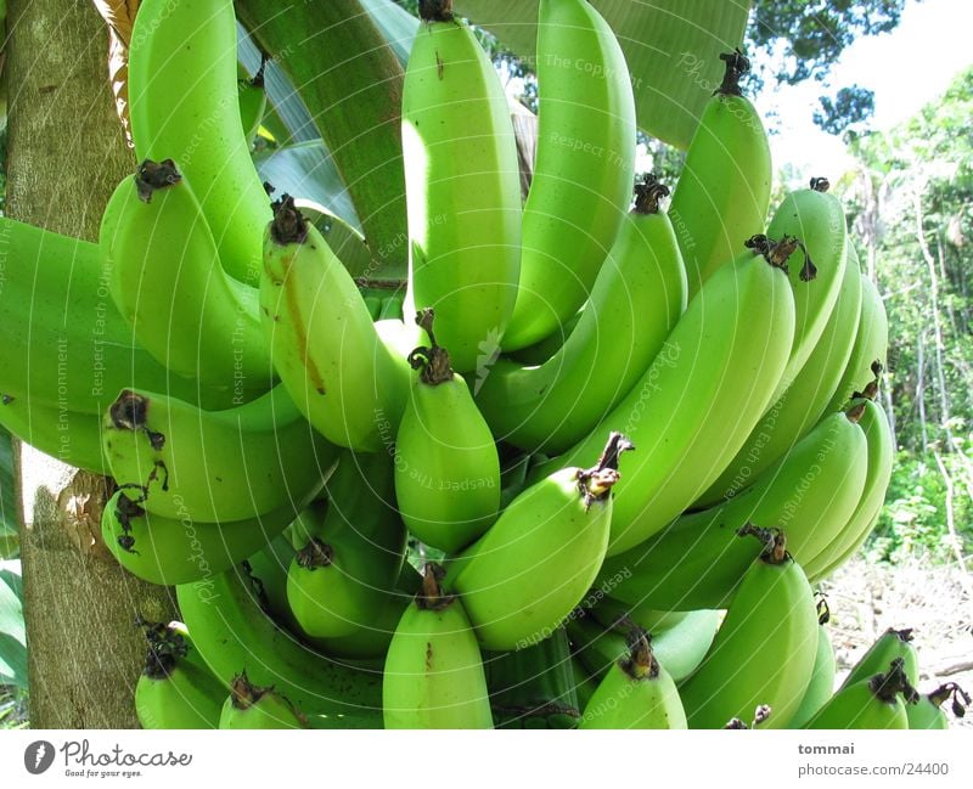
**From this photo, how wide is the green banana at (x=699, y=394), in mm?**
Roughly 41 mm.

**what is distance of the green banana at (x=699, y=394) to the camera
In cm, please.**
47.4 cm from the camera.

